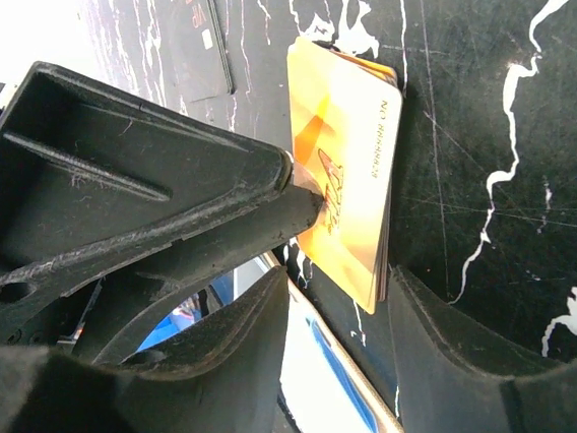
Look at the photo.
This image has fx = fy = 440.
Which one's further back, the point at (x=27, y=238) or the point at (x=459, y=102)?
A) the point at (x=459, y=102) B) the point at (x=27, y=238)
B)
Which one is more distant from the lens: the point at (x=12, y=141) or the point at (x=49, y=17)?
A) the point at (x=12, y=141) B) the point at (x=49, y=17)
B)
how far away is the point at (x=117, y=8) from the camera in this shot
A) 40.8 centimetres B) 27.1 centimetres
A)
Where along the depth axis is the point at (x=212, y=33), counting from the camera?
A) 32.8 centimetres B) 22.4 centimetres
B)
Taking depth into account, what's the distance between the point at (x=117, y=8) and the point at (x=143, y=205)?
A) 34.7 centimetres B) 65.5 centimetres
A)
